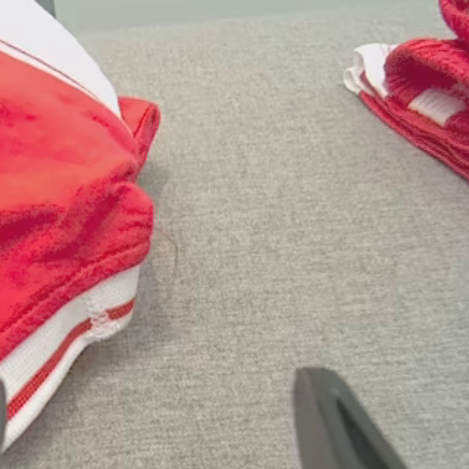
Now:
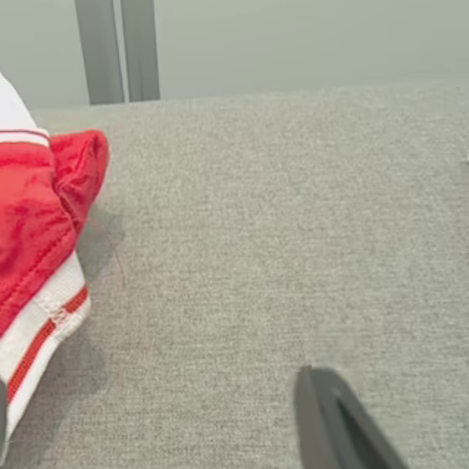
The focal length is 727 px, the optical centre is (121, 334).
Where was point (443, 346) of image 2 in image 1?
[306, 262]
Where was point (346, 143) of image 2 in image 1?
[226, 71]
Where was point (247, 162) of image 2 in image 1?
[125, 93]
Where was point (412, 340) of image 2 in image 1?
[276, 258]
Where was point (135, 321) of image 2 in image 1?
hidden
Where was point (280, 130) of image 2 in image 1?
[161, 61]
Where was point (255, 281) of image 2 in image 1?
hidden
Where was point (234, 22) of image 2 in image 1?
out of view
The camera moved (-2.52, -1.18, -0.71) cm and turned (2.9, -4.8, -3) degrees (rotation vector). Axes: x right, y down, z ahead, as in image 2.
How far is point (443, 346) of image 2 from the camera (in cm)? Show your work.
Match in image 1: (306, 262)
Lens distortion: small
Without the rotation = (306, 262) rotated by (-2.9, 4.8, 3) degrees = (374, 309)
Shift in x = 374 - 443 = -69 px
Pixels from centre = 374 - 121 = 253 px
Depth = (focal length * move right - pixels from centre * move ahead) / shift = (727 * (-2.52) - 253 * (-0.71)) / (-69) = (-1832.04 - (-179.63)) / (-69) = -1652.41 / (-69) = 23.9 cm
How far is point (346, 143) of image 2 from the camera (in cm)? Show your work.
Match in image 1: (226, 71)
Lens distortion: small
Without the rotation = (226, 71) rotated by (-2.9, 4.8, 3) degrees = (300, 115)
Shift in x = 300 - 346 = -46 px
Pixels from centre = 300 - 121 = 179 px
Depth = (focal length * move right - pixels from centre * move ahead) / shift = (727 * (-2.52) - 179 * (-0.71)) / (-46) = (-1832.04 - (-127.09)) / (-46) = -1704.95 / (-46) = 37.1 cm
